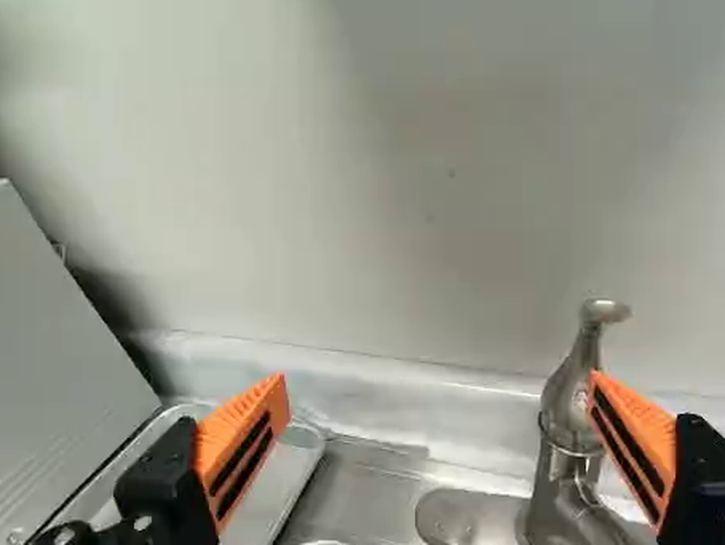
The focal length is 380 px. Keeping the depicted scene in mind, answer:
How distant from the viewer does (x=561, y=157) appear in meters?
0.249

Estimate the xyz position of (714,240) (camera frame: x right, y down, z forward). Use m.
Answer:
(0.247, -0.024, 0.229)

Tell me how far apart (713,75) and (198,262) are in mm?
468

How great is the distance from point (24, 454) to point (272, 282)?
273 millimetres

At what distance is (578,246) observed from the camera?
0.273 m

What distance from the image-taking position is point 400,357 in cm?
41.0

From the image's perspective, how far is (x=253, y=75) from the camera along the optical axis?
0.317 meters

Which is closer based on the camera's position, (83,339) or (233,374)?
(83,339)

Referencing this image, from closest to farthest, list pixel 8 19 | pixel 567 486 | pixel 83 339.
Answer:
pixel 567 486 < pixel 8 19 < pixel 83 339

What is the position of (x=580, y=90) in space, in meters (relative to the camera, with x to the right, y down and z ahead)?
(0.137, -0.116, 0.227)

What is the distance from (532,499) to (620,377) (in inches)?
5.46

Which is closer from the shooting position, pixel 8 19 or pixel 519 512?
pixel 519 512

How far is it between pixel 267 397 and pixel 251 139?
0.245 m

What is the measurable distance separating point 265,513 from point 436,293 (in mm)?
282

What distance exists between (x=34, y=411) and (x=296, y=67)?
0.397m

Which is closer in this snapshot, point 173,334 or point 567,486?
point 567,486

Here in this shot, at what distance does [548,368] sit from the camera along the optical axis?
1.116ft

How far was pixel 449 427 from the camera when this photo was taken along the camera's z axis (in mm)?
395

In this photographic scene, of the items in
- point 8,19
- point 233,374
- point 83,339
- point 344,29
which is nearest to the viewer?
point 344,29

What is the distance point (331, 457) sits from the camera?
434 mm

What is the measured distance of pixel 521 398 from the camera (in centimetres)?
34.4

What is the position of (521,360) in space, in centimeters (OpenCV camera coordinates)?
(15.4, 8.6, 34.8)

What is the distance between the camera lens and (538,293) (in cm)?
30.6
